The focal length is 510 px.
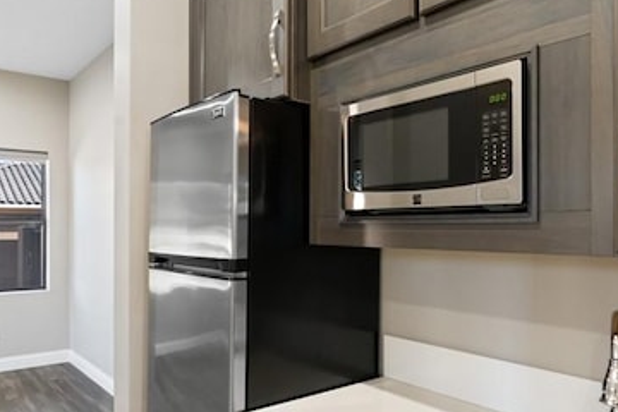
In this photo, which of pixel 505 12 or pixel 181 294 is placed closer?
pixel 505 12

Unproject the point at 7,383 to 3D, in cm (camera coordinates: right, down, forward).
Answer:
(-264, 155, 410)

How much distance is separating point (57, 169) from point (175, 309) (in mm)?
3854

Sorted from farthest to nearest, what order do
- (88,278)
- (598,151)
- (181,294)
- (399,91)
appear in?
(88,278) > (181,294) > (399,91) > (598,151)

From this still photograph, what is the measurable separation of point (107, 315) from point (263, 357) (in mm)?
3052

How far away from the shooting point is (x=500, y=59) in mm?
1168

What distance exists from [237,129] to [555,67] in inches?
31.3

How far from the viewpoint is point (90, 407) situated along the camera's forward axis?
3.66 meters

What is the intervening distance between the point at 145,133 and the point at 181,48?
0.39m

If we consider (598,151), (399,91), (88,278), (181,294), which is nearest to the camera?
(598,151)

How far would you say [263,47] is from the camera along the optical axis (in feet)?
5.58

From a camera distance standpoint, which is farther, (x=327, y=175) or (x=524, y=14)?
(x=327, y=175)

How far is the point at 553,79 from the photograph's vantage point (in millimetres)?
1093

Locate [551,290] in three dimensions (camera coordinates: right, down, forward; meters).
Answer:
(0.66, 0.24, 1.47)

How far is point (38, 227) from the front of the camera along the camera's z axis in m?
4.83

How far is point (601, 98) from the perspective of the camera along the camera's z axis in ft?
3.34

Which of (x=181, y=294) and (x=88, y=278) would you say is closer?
(x=181, y=294)

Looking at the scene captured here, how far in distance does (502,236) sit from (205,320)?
0.88 m

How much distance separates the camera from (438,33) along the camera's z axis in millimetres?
1285

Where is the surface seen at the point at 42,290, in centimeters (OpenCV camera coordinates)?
(-265, 84, 472)

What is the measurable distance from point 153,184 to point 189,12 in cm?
76

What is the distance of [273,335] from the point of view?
1513mm

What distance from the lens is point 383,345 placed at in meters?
1.84
